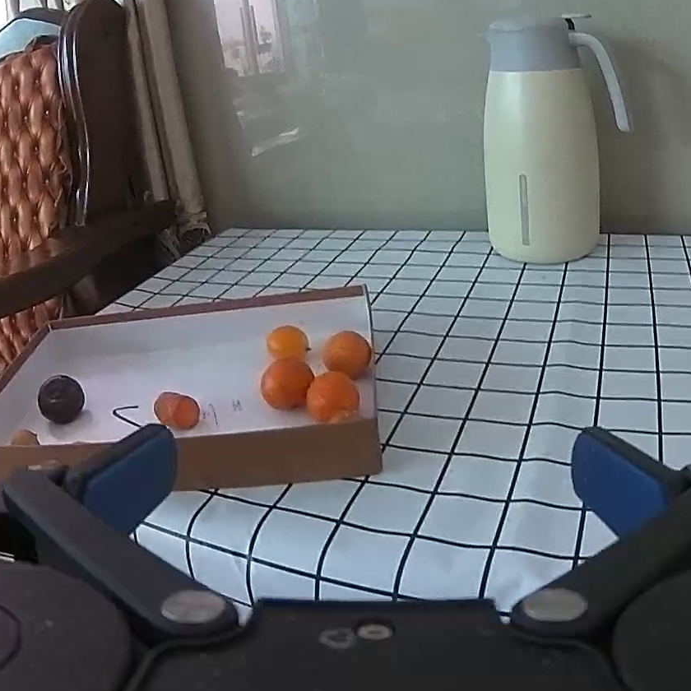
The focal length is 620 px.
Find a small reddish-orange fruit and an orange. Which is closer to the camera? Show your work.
Small reddish-orange fruit: at (333, 397), depth ≈ 43.7 cm
Orange: at (347, 353), depth ≈ 48.9 cm
Compare the depths: 43.7 < 48.9
Answer: small reddish-orange fruit
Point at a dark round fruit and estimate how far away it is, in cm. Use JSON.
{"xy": [59, 394], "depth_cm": 47.3}
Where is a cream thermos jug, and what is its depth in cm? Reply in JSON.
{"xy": [539, 127], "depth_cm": 62.5}
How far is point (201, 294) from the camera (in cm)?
72.1
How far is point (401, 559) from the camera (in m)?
0.325
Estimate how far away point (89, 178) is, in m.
0.818
